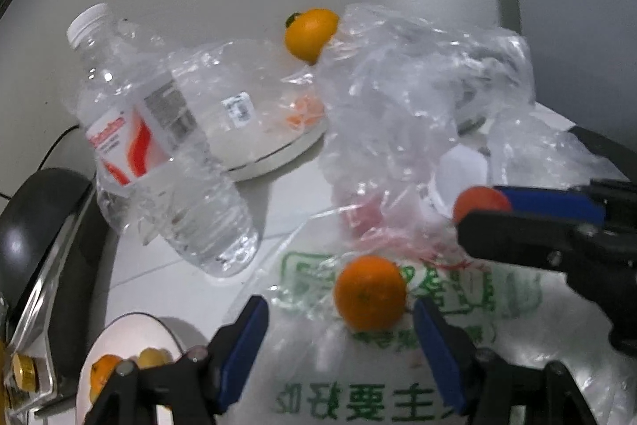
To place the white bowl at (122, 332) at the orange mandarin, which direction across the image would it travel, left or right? right
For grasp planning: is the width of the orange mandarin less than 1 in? no
